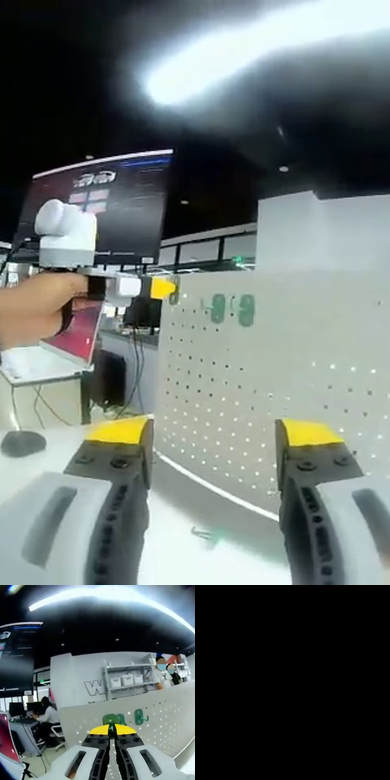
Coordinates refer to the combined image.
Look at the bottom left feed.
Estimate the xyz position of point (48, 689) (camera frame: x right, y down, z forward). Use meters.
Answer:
(-1.424, 0.182, 2.227)

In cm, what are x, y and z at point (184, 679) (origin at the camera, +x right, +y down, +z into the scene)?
(407.1, -18.3, 253.4)

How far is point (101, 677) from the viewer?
9.068 feet

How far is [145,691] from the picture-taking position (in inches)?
98.44

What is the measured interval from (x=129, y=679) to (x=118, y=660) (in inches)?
42.81

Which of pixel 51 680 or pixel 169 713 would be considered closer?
pixel 169 713

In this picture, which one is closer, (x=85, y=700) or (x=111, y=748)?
(x=111, y=748)

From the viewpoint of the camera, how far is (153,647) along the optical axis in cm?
267.7

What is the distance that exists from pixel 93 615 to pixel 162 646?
114.96 inches

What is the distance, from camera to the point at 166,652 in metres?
2.91

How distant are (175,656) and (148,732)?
502.5 cm

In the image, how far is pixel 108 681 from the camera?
2116mm

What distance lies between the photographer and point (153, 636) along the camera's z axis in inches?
84.54

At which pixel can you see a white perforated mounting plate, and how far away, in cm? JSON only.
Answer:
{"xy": [169, 707], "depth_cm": 19.3}

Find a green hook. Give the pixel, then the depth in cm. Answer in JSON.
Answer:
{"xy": [111, 719], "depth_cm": 11.9}

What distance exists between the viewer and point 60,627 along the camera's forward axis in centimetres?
171.1

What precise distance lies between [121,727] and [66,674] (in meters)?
2.74

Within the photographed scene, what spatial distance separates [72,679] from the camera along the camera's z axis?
8.602ft

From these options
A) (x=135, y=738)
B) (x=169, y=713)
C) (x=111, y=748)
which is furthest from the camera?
(x=169, y=713)
